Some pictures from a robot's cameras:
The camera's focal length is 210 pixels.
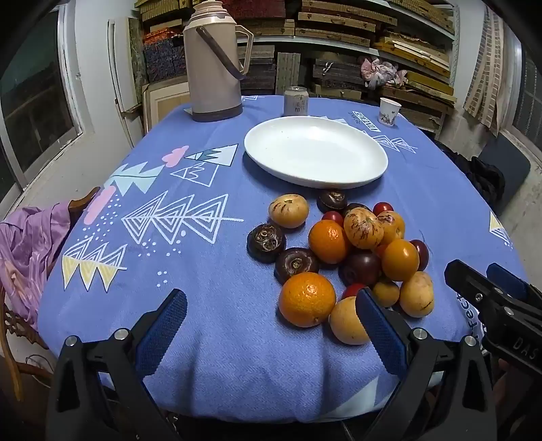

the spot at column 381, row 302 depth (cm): 17.1
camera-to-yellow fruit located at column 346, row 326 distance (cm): 14.0
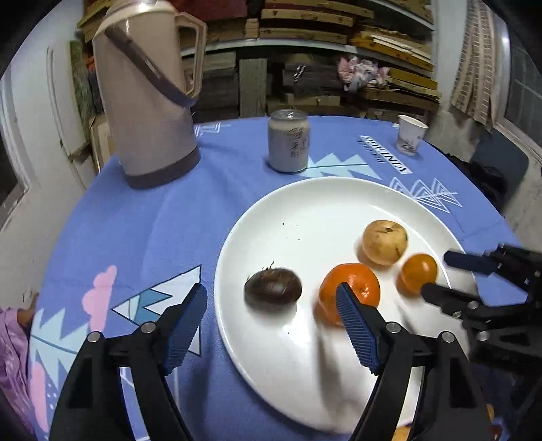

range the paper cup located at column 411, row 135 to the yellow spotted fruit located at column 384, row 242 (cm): 36.1
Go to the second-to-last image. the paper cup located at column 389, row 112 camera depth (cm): 49.8
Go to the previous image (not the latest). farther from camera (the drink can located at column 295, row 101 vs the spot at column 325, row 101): spot at column 325, row 101
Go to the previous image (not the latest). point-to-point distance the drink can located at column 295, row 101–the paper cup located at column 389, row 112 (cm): 31.0
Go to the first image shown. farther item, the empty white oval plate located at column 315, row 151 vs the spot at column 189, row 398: empty white oval plate located at column 315, row 151
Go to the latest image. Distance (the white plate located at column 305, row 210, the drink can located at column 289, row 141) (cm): 11.4
